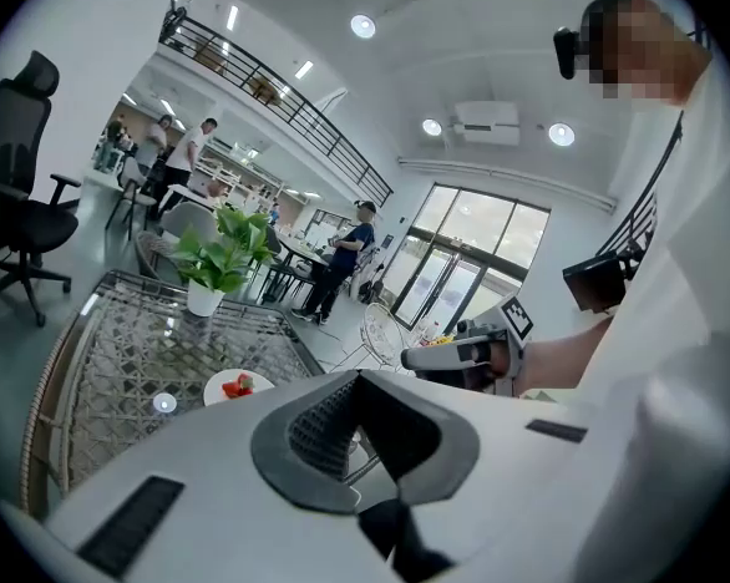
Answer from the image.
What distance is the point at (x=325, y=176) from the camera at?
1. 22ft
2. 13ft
2.
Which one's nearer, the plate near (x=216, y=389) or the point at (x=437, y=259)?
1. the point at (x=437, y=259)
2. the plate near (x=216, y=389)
2.
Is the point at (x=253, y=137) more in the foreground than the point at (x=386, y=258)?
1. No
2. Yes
2.
